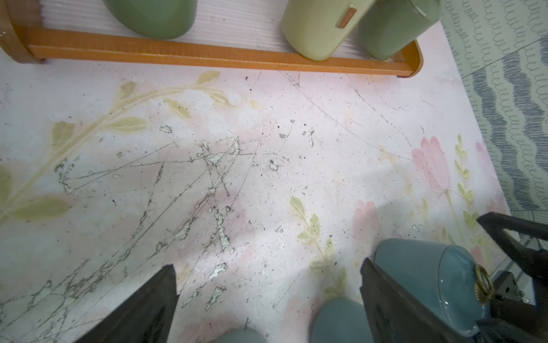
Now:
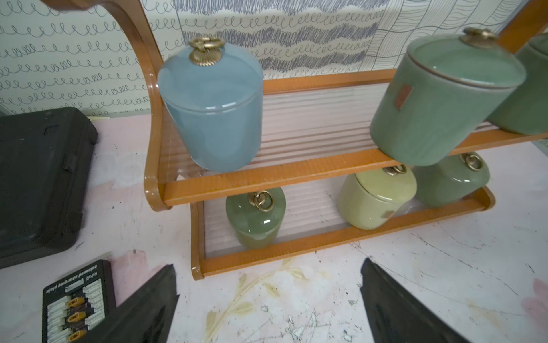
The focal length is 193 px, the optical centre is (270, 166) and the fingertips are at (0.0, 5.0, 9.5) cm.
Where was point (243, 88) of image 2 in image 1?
out of view
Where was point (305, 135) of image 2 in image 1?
out of view
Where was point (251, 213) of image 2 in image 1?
out of view
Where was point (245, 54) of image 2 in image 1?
out of view
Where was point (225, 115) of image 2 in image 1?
out of view
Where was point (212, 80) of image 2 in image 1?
out of view
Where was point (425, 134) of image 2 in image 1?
out of view
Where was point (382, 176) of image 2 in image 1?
out of view
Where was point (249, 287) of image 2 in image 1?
[139, 101]
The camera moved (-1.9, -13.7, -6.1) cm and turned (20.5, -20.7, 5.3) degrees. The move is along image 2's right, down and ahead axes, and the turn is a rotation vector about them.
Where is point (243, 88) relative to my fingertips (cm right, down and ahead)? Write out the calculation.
Same point in image 1: out of view, so can't triangulate
Estimated depth ≈ 13.1 cm
Right of the camera ≈ -1.8 cm
Down from the camera ≈ -5.0 cm
Offset = (right, down, depth) − fingertips = (-1.8, -5.0, 13.1) − (0.0, 5.0, 9.5) = (-1.8, -10.0, 3.6) cm
Between the fingers? no
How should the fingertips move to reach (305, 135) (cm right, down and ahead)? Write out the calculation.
Same point in image 1: out of view, so can't triangulate
Estimated depth ≈ 21.8 cm
Right of the camera ≈ 4.0 cm
Down from the camera ≈ -3.3 cm
Offset = (right, down, depth) − fingertips = (4.0, -3.3, 21.8) − (0.0, 5.0, 9.5) = (4.0, -8.3, 12.3) cm
Between the fingers? no
